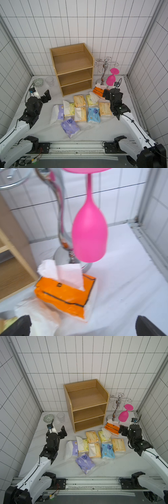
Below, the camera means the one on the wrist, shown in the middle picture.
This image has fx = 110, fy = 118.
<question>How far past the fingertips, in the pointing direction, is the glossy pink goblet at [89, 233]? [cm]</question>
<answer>13.8cm.</answer>
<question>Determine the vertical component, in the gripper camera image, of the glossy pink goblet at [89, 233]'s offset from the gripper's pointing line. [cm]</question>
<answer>Up: 3.6cm.</answer>
